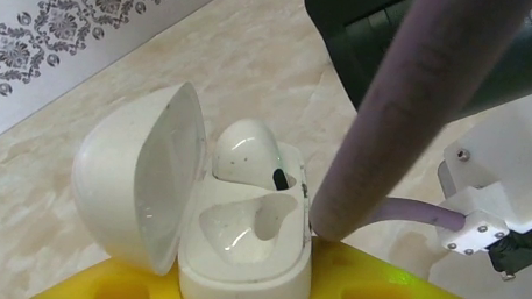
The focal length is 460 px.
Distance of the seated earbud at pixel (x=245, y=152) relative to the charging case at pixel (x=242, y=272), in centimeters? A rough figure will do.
Looks like 3 centimeters.

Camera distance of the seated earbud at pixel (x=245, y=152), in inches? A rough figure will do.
Somewhere near 3 inches.

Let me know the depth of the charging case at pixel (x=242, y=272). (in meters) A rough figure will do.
It's 0.06 meters away.

